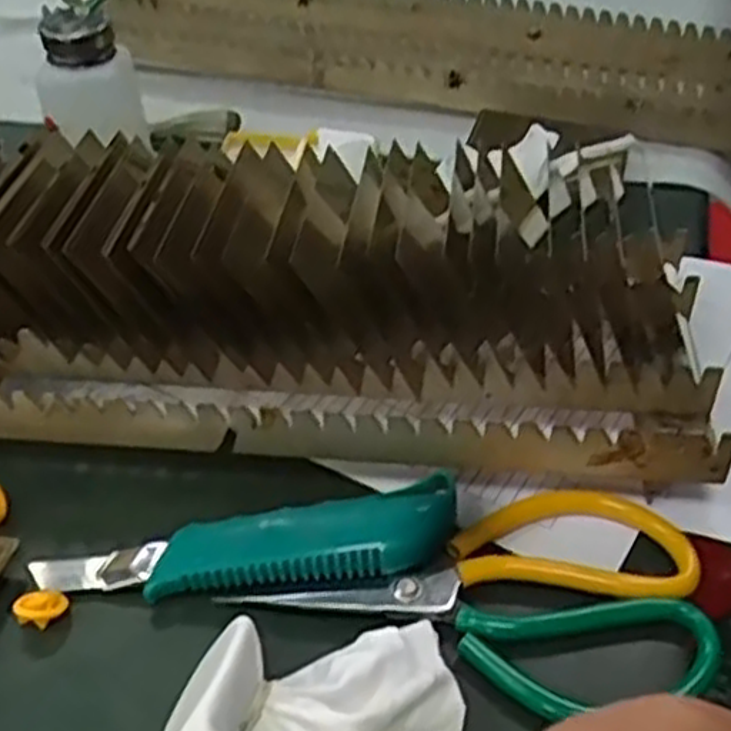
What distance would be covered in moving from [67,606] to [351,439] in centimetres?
13.4

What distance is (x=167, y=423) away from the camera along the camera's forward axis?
0.414m

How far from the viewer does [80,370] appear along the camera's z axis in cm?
44.5

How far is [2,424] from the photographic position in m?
0.420

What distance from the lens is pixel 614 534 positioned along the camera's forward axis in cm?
40.7

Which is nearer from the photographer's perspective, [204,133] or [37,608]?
[37,608]

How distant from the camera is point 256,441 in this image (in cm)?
42.2

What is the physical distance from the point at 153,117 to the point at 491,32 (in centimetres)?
26.0

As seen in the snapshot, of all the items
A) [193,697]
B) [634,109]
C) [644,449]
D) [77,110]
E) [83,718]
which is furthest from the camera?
[634,109]

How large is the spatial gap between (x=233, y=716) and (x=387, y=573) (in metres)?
0.097

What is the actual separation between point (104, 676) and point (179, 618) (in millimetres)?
35

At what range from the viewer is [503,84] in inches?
25.88

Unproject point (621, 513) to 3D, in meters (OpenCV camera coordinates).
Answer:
(0.111, 0.064, 0.408)

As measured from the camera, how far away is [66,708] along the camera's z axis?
0.356 meters

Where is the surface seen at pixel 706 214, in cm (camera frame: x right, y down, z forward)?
(22.1, -9.8, 61.0)

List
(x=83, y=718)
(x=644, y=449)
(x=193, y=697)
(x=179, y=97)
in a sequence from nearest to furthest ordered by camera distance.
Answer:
(x=193, y=697)
(x=83, y=718)
(x=644, y=449)
(x=179, y=97)

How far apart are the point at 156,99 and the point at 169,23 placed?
68 mm

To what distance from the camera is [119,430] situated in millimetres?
418

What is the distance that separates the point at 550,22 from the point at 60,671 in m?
0.581

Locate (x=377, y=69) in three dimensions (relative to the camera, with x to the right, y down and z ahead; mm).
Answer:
(9, -210, 671)

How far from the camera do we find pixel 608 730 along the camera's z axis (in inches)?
8.60

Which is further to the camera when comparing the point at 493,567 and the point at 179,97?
the point at 179,97

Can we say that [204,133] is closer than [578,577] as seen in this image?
No
